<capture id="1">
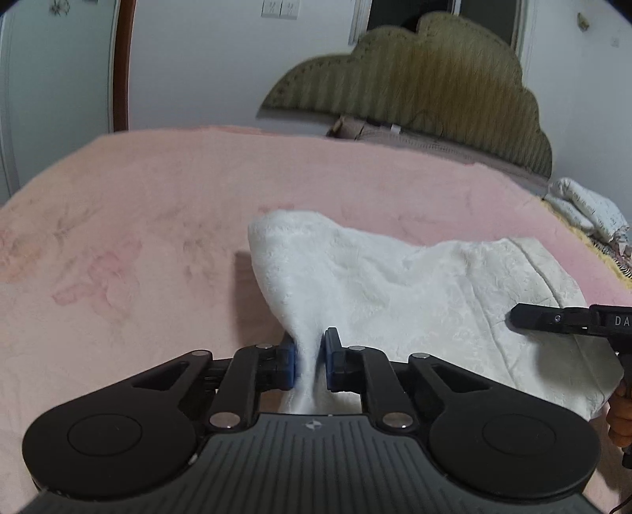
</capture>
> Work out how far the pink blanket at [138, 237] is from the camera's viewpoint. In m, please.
0.25
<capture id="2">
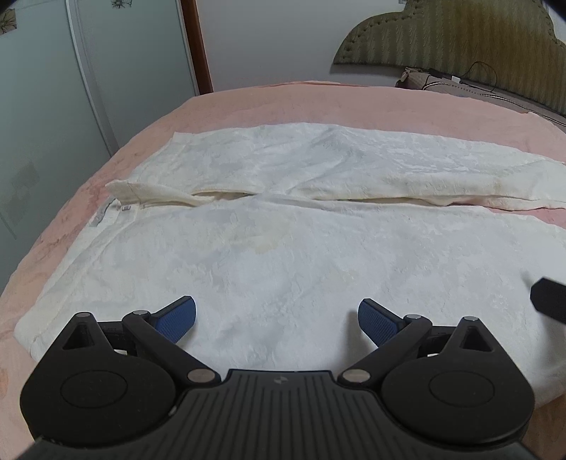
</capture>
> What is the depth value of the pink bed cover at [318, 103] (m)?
0.49
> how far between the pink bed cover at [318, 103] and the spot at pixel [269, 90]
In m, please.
0.17
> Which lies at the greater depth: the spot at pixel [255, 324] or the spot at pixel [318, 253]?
spot at pixel [318, 253]
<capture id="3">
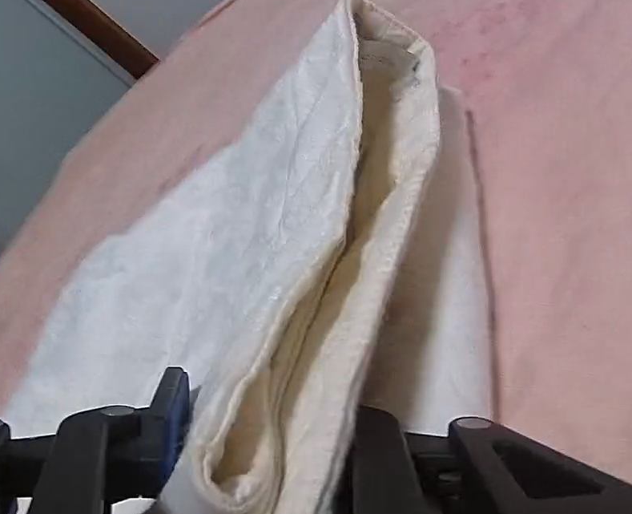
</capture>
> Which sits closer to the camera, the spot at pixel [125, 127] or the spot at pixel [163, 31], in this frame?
spot at pixel [125, 127]
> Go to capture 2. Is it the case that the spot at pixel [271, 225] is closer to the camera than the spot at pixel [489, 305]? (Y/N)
N
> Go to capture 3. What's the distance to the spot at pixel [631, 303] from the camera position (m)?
0.12
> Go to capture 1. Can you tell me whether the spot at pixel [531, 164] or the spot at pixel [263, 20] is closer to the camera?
spot at pixel [263, 20]
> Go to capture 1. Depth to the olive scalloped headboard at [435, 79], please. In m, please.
1.23
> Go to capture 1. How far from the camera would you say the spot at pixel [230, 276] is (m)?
0.24
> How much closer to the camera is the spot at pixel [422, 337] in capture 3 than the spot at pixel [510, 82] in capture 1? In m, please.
1.10
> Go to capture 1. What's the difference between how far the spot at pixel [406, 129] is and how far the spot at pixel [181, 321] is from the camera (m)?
1.20
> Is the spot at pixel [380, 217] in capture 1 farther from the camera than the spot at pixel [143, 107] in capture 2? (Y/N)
N
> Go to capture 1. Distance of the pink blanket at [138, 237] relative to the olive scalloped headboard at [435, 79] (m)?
1.58
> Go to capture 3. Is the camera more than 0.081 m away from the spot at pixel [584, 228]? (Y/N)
Y
